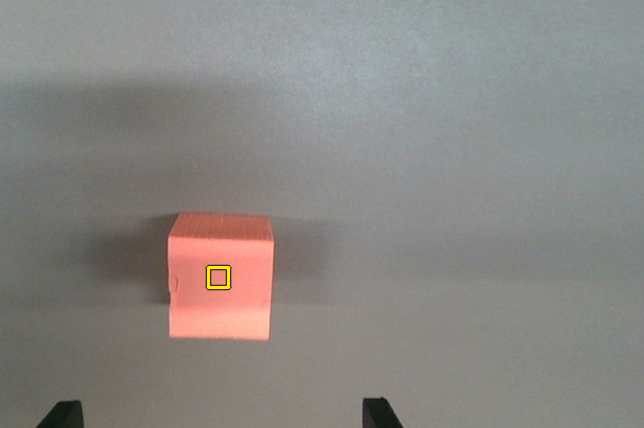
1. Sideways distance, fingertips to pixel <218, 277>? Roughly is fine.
Measured sideways from the fingers, the position of pixel <218, 277> is 9 millimetres left.
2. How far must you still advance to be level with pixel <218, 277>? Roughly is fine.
Along the gripper's pointing direction, pixel <218, 277> lies ahead of the fingertips by 113 millimetres.
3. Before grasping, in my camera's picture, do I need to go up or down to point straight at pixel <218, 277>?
To be aimed dead at pixel <218, 277>, I should move in my camera view up.
